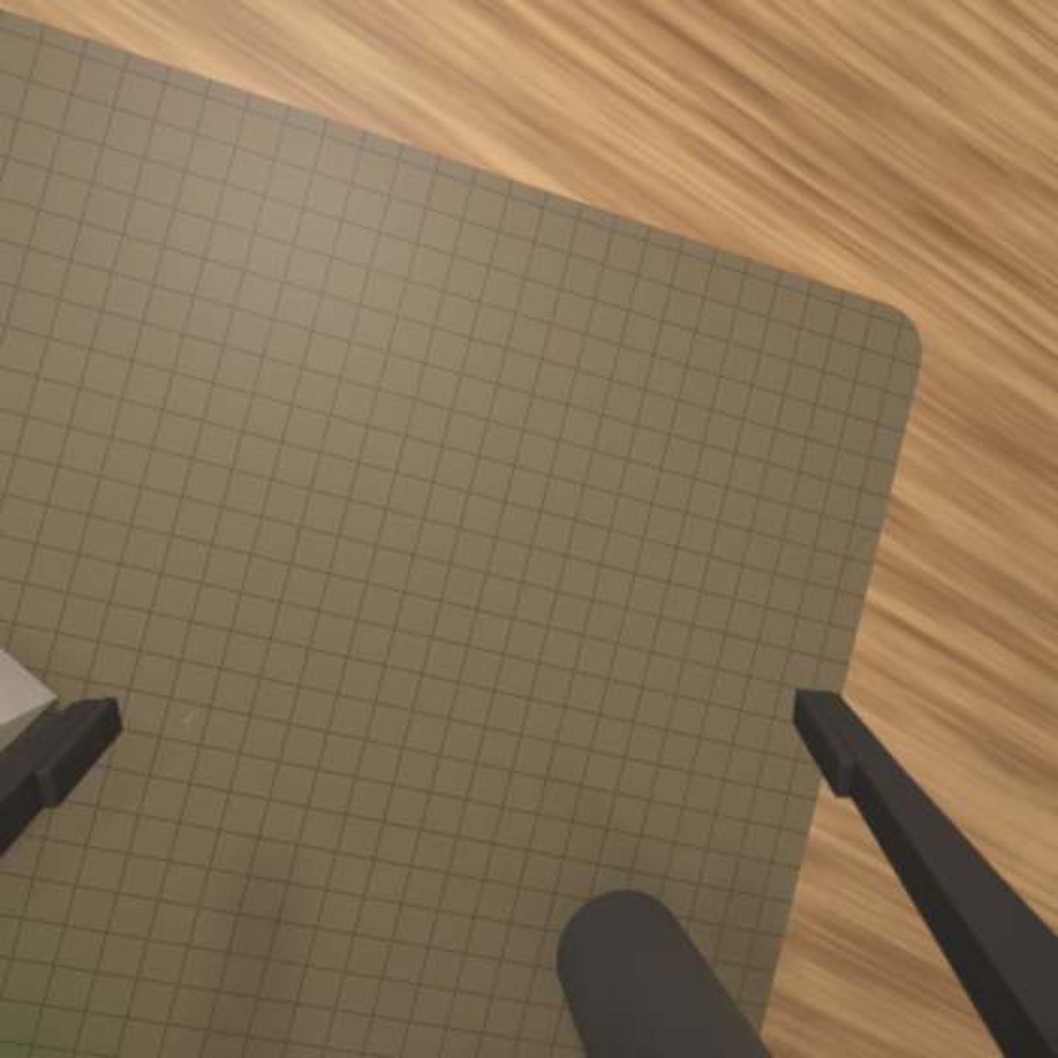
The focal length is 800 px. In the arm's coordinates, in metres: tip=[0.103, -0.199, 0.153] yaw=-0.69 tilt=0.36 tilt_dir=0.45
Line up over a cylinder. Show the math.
Cylinder: pixel (647, 985)
Going straight down, the gripper lands at: (431, 627)
Offset right in the image ~ 0.043 m
Offset up in the image ~ -0.073 m
Image right, in the arm's axes = (cos(yaw), sin(yaw)) = (cos(-0.69), sin(-0.69)) = (0.771, -0.637)
Image up, in the arm's axes = (-sin(yaw), cos(yaw)) = (0.637, 0.771)
Move = offset right * image right + offset up * image up = 0.043 * (0.771, -0.637) + (-0.073) * (0.637, 0.771) = (-0.013, -0.084) m
Target = tip + move = (0.103, -0.199) + (-0.013, -0.084) = (0.090, -0.283) m
Distance to move = sqrt((-0.013)**2 + (-0.084)**2) = 0.085 m
Lined up to begin with (within 0.02 m)? 0.085 >= 0.02, so no
